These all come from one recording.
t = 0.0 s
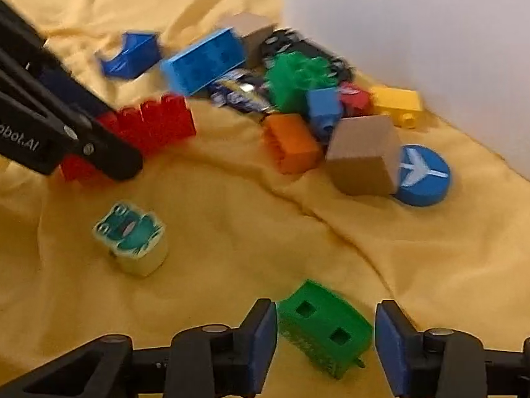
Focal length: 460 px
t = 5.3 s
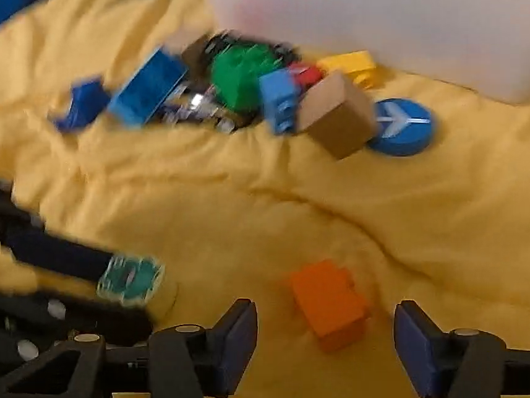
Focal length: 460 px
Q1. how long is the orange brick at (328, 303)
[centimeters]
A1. Around 3.4 cm

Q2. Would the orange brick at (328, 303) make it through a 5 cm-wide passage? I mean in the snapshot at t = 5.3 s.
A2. Yes

